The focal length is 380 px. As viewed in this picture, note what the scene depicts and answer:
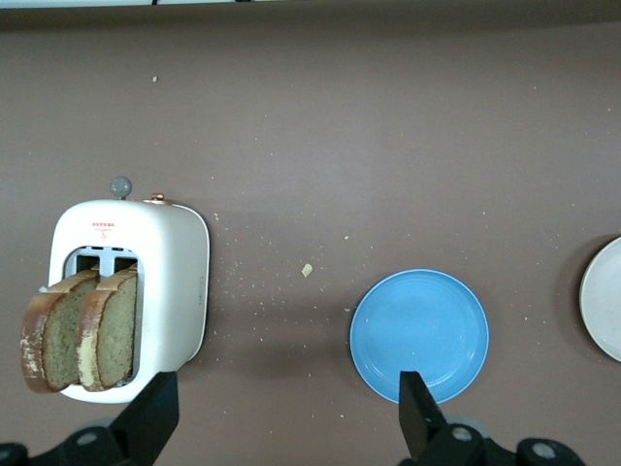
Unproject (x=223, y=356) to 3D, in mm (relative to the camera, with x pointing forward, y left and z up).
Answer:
(561, 135, -178)

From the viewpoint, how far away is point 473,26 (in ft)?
1.786

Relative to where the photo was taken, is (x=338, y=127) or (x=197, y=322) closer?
(x=197, y=322)

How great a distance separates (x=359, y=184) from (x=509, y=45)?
0.984 ft

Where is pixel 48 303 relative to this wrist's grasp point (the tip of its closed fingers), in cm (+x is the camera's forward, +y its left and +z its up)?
(17.2, 23.0, 0.3)

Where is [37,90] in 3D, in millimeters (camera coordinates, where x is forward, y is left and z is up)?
(554, 411, 218)

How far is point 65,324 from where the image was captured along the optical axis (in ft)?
1.170

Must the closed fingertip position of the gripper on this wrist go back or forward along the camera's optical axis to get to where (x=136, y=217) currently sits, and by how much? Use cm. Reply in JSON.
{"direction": "forward", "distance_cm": 23.3}

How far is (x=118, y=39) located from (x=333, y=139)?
351mm

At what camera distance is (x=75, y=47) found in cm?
55.2

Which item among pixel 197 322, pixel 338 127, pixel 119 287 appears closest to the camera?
pixel 119 287

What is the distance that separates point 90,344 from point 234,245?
257 mm

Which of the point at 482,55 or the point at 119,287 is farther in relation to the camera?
the point at 482,55

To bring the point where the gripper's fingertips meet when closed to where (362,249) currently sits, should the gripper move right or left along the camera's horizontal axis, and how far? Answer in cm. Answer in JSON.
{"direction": "right", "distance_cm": 8.2}

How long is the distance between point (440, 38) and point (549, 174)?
10.08 inches

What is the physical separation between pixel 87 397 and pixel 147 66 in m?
0.451

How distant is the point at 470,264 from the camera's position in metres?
0.552

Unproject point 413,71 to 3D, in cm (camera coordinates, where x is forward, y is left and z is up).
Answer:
(54.7, -14.6, 24.3)

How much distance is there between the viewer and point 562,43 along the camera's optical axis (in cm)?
54.3

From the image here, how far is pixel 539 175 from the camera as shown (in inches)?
21.57

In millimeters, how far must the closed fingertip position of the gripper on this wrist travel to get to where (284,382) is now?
427

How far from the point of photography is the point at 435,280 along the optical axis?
54.1 centimetres

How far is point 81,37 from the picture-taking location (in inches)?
21.72

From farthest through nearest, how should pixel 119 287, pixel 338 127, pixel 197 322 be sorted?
pixel 338 127 → pixel 197 322 → pixel 119 287

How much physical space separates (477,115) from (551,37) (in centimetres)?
15.5

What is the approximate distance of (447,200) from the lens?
1.807 feet
